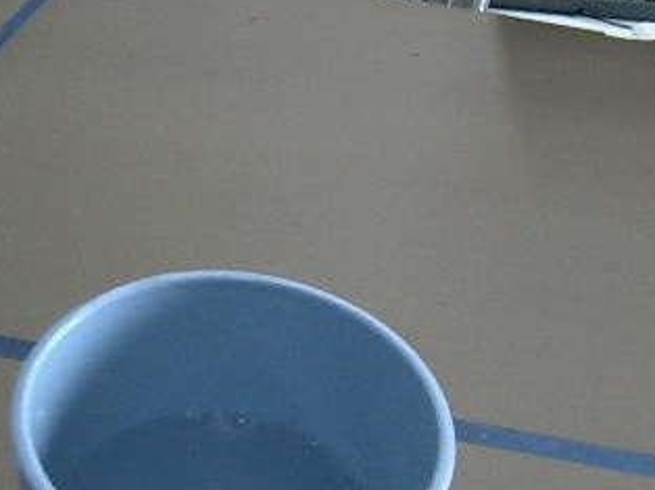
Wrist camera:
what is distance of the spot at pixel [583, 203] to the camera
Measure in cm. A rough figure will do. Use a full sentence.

From the lens, the spot at pixel [583, 203] is about 47cm away.

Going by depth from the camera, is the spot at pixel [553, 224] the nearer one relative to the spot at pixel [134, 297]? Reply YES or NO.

NO

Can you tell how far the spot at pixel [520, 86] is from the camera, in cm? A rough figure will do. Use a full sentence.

As far as I can tell, the spot at pixel [520, 86] is 57cm from the camera.

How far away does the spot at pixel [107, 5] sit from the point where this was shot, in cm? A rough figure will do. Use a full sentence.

The camera sees the spot at pixel [107, 5] at a depth of 58cm.

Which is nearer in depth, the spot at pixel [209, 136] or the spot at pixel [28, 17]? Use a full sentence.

Of the spot at pixel [209, 136] and the spot at pixel [28, 17], nearest the camera position is the spot at pixel [209, 136].

